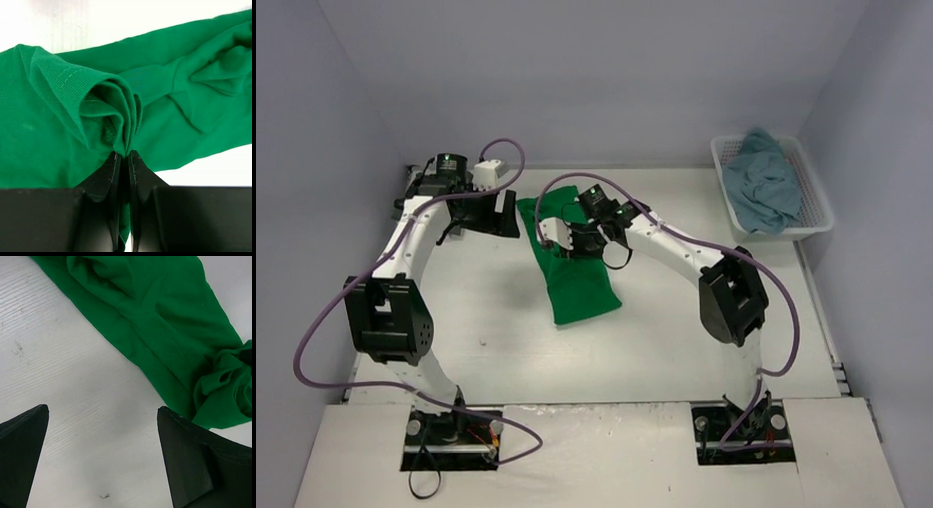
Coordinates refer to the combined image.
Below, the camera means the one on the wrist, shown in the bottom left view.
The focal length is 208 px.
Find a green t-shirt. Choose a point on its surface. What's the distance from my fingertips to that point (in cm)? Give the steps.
Where the fingertips would meet: at (101, 409), depth ~ 14.9 cm
Green t-shirt: at (164, 319), depth ~ 28.1 cm
Ahead = object depth - fingertip depth = 28.1 - 14.9 = 13.2 cm
Right of the fingertips ~ 8.1 cm
Down from the fingertips ~ -10.8 cm
Distance = sqrt(ahead**2 + right**2 + down**2) = sqrt(13.2**2 + 8.1**2 + (-10.8)**2) = 18.9 cm
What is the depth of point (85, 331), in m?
0.278
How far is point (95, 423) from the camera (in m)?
0.314
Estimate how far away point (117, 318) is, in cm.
27.9
